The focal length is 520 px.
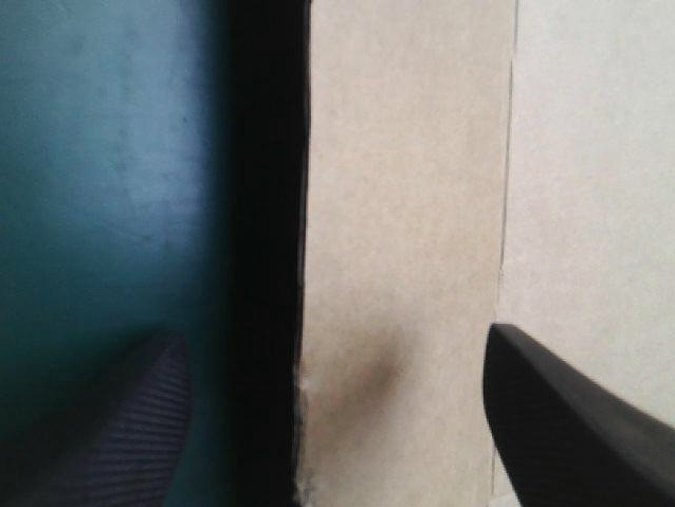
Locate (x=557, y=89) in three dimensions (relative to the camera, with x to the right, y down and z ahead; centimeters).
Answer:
(8.5, -6.4, 20.2)

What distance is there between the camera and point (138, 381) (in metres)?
0.093

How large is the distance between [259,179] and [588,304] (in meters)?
0.172

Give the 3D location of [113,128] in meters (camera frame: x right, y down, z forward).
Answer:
(-0.048, -0.027, 0.112)

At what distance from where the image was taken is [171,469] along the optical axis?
0.362ft

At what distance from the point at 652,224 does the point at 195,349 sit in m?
0.224

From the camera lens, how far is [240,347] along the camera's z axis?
0.454 ft

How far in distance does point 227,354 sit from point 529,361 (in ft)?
0.245

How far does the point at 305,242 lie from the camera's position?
4.51 inches

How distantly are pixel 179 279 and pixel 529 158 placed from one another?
14.0 cm

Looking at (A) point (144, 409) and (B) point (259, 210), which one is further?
(B) point (259, 210)

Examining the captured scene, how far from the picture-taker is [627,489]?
0.068m

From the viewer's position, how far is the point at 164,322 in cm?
12.6

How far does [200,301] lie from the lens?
13.0cm

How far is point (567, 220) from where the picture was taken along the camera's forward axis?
0.218m

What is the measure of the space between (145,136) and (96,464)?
0.069 metres

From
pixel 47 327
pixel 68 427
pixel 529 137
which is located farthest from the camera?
pixel 529 137

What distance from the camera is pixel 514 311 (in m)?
0.209

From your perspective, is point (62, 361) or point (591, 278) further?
point (591, 278)

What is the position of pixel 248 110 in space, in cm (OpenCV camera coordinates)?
(-2.2, -3.5, 12.7)

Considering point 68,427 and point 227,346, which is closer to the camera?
point 68,427

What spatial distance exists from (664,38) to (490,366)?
8.14 inches

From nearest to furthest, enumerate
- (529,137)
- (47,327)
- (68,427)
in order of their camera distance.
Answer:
(68,427) < (47,327) < (529,137)
